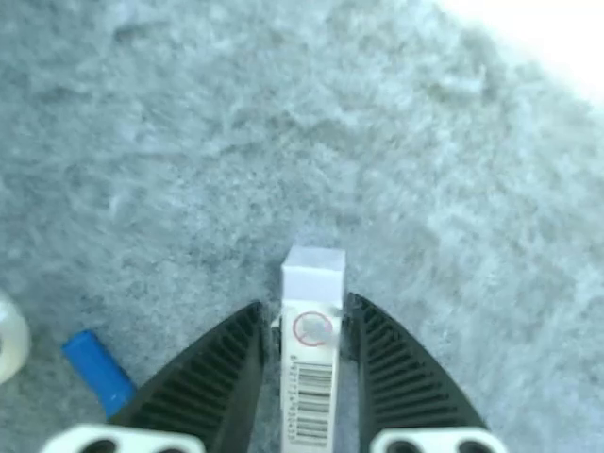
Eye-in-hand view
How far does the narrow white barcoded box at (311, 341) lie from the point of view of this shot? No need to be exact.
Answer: Its depth is about 11cm.
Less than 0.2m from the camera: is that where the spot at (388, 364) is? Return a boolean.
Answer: true
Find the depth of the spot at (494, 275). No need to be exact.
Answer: About 12cm from the camera.
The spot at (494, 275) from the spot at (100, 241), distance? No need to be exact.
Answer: Somewhere around 11cm.
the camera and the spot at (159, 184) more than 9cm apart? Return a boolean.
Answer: true
